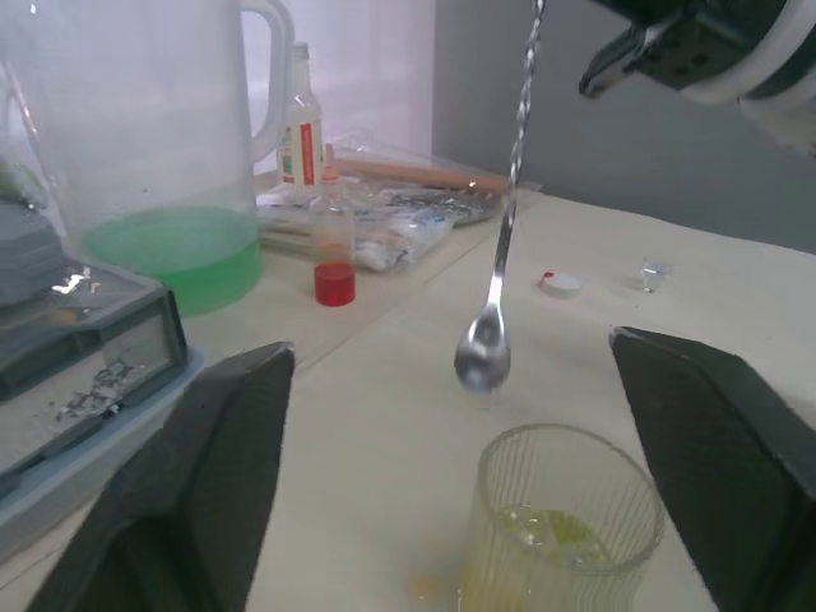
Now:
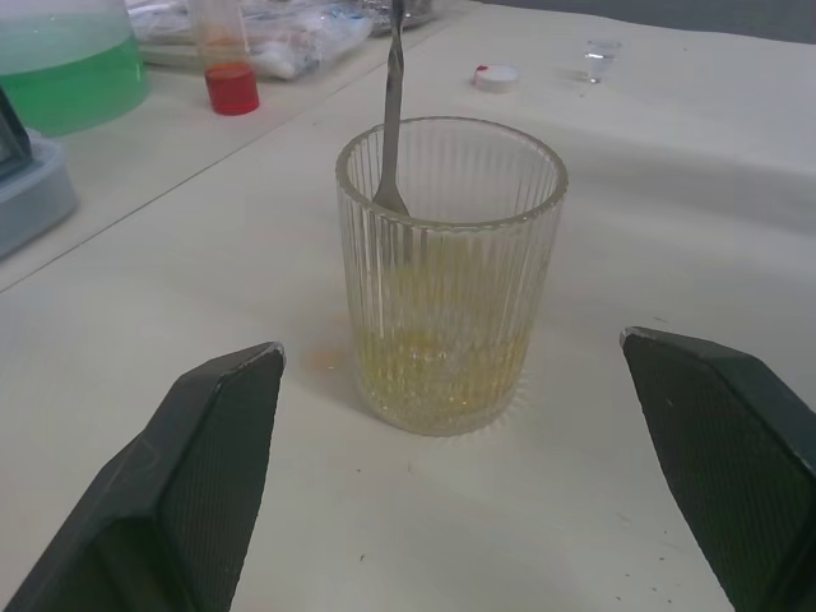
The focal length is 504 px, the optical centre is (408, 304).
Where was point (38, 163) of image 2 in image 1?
[190, 370]
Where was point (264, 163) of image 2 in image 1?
[362, 362]
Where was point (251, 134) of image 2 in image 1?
[350, 328]
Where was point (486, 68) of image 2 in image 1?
[552, 275]
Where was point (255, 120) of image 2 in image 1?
[352, 311]
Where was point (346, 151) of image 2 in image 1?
[478, 458]
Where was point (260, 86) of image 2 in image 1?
[357, 278]
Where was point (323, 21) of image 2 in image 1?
[415, 228]
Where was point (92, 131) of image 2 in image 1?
[216, 312]
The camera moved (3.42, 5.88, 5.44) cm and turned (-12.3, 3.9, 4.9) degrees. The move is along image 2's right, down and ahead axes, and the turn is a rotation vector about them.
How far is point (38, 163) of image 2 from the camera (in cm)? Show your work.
In image 1: (190, 370)
Lens distortion: small
Without the rotation = (190, 370) rotated by (12.3, -3.9, -4.9) degrees = (152, 282)
Parallax in y = 282 - 163 = 119 px
Pixels from centre = 282 - 304 = -22 px
Depth = (focal length · move down - pixels from centre · move ahead) / parallax = (504 · 5.88 - (-22) · 5.44) / 119 = (2963.52 - (-119.68)) / 119 = 3083.2 / 119 = 25.9 cm
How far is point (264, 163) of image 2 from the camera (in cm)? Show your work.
In image 1: (362, 362)
Lens distortion: small
Without the rotation = (362, 362) rotated by (12.3, -3.9, -4.9) degrees = (328, 259)
Parallax in y = 259 - 163 = 96 px
Pixels from centre = 259 - 304 = -45 px
Depth = (focal length · move down - pixels from centre · move ahead) / parallax = (504 · 5.88 - (-45) · 5.44) / 96 = (2963.52 - (-244.8)) / 96 = 3208.32 / 96 = 33.4 cm
